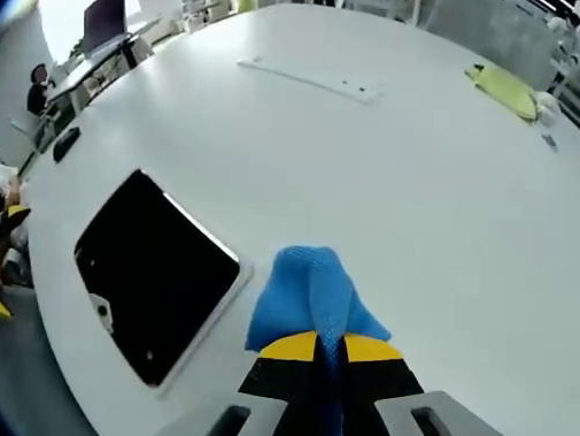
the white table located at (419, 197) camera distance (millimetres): 233
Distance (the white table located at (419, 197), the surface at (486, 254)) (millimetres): 100
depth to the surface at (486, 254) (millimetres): 192
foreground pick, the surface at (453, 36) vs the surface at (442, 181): surface at (442, 181)
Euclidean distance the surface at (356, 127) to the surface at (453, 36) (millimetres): 771
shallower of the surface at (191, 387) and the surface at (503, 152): surface at (191, 387)
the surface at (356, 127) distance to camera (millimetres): 292
